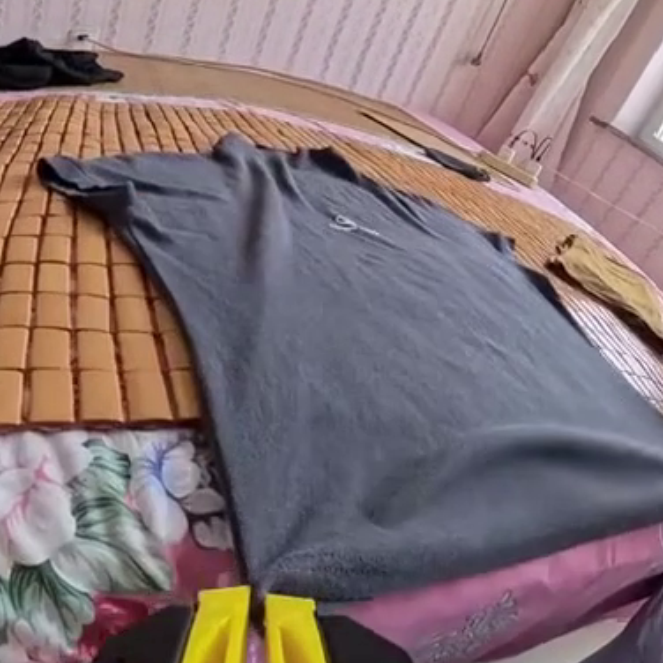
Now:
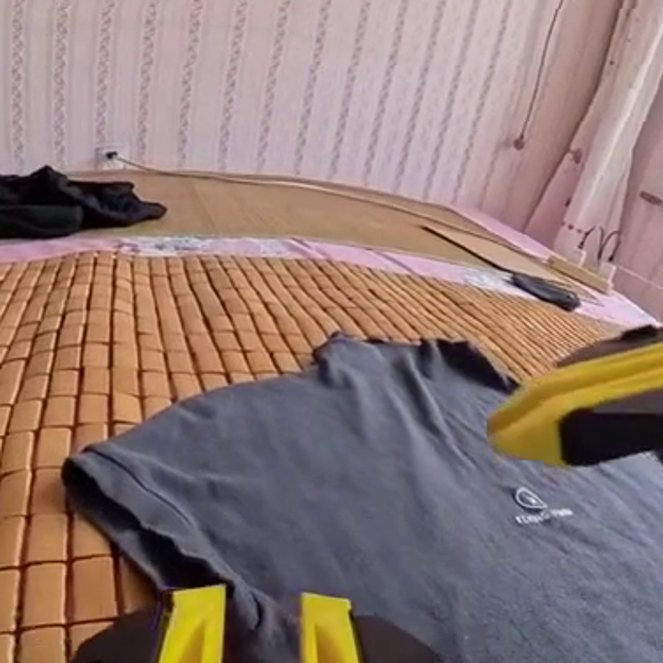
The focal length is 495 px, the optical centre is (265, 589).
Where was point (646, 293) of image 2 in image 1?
[586, 202]
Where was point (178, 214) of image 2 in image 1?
[133, 79]
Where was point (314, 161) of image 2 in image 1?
[273, 54]
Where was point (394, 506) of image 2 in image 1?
[235, 203]
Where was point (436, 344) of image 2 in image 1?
[307, 151]
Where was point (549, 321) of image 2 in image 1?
[445, 179]
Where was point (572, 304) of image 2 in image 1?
[480, 178]
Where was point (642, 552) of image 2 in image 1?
[441, 265]
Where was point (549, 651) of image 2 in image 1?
[326, 264]
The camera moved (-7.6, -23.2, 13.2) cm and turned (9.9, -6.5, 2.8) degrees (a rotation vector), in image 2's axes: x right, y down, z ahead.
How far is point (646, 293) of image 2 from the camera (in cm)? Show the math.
Same point in image 1: (586, 202)
Lens distortion: too large to triangulate
Depth ≈ 133.0 cm
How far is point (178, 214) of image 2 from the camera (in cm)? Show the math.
Same point in image 1: (133, 79)
Lens distortion: too large to triangulate
Depth ≈ 77.9 cm
